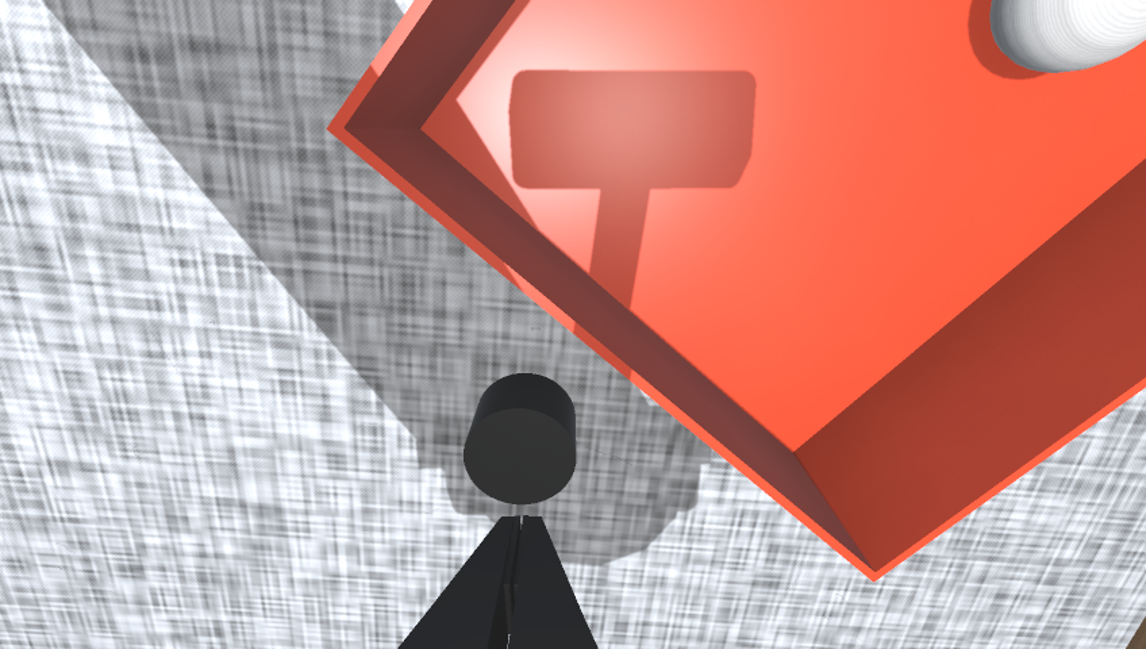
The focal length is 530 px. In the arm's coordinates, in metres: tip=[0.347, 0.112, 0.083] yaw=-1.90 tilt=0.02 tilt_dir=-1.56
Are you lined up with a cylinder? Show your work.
Cylinder: at (522, 440)
Going straight down, the gripper lands at: (532, 453)
Error right in the image: about -0.003 m
Error up in the image: about 0.005 m
Image right, in the arm's axes = (cos(yaw), sin(yaw)) = (cos(-1.90), sin(-1.90)) = (-0.323, -0.946)
Image up, in the arm's axes = (-sin(yaw), cos(yaw)) = (0.946, -0.323)
Move = error right * image right + error up * image up = -0.003 * (-0.323, -0.946) + 0.005 * (0.946, -0.323) = (0.006, 0.001) m
Target = tip + move = (0.347, 0.112) + (0.006, 0.001) = (0.353, 0.113) m
Distance to move = sqrt(0.006^2 + 0.001^2) = 0.006 m
Lined up (within 0.02 m)? 0.006 < 0.02, so yes
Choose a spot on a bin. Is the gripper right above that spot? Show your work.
Bin: at (796, 229)
Going straight down, the gripper lands at: (532, 453)
Error right in the image: about 0.094 m
Error up in the image: about 0.072 m
Image right, in the arm's axes = (cos(yaw), sin(yaw)) = (cos(-1.90), sin(-1.90)) = (-0.323, -0.946)
Image up, in the arm's axes = (-sin(yaw), cos(yaw)) = (0.946, -0.323)
Move = error right * image right + error up * image up = 0.094 * (-0.323, -0.946) + 0.072 * (0.946, -0.323) = (0.038, -0.112) m
Target = tip + move = (0.347, 0.112) + (0.038, -0.112) = (0.385, 0.000) m
Distance to move = sqrt(0.038^2 + (-0.112)^2) = 0.118 m
Lined up (within 0.02 m)? 0.118 >= 0.02, so no
